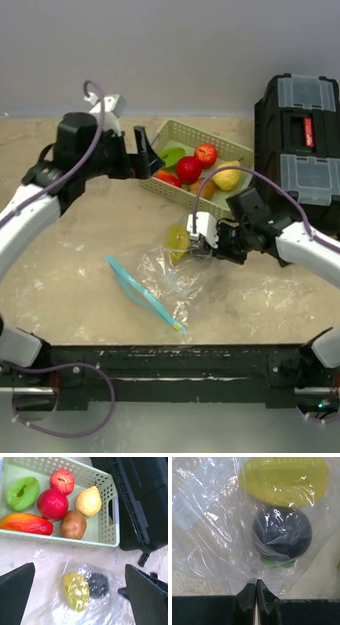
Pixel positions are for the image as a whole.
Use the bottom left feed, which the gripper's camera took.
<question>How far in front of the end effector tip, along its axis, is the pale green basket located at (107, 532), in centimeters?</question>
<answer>22.2 cm along the approach axis.</answer>
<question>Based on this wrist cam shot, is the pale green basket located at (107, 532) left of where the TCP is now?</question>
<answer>No</answer>
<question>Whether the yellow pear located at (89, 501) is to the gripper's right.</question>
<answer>Yes</answer>
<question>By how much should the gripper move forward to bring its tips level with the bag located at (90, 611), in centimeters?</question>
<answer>5.1 cm more.</answer>
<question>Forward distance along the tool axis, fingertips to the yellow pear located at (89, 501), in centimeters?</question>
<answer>It's 26.2 cm.</answer>
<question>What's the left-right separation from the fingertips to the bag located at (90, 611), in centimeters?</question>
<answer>Should be 1.8 cm to the right.</answer>
